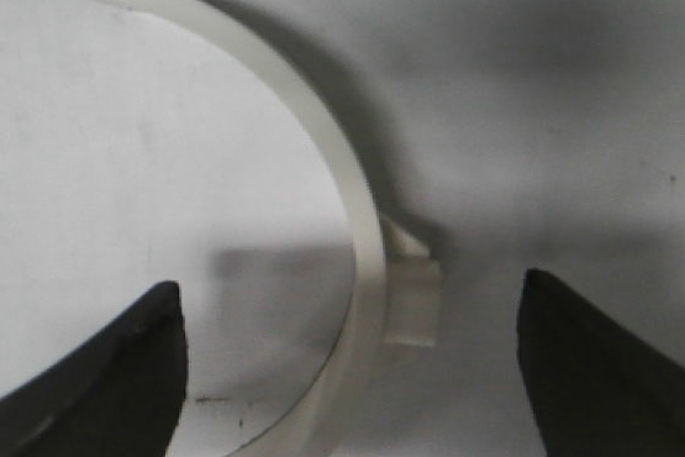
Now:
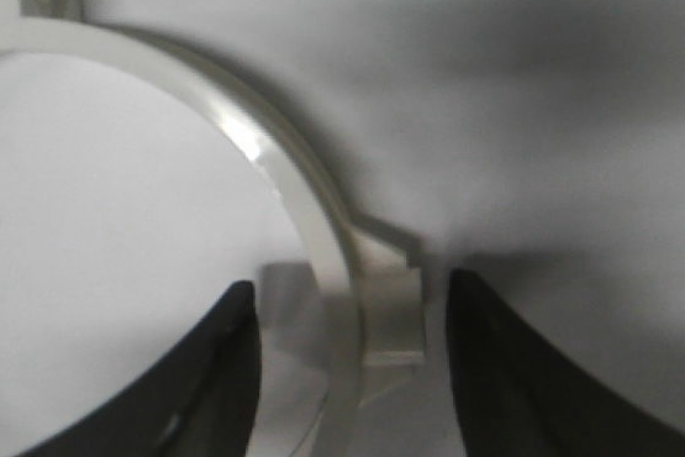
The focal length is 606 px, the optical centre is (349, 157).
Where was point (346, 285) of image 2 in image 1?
moved
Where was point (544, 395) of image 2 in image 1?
on the gripper
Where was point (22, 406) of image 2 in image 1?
out of view
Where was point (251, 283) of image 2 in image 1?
on the gripper
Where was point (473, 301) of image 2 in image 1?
on the gripper
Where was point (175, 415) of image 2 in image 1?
on the gripper
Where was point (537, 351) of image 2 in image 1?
on the gripper
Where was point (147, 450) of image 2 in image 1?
on the gripper
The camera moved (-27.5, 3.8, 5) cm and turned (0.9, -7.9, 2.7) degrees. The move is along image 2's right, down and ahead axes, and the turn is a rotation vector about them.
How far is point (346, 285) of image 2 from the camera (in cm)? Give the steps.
Same point in image 1: it moved, so can't triangulate
Depth: about 10.2 cm
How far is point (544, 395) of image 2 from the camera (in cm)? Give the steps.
Same point in image 1: it moves with the camera, so can't triangulate
Depth: about 7.4 cm
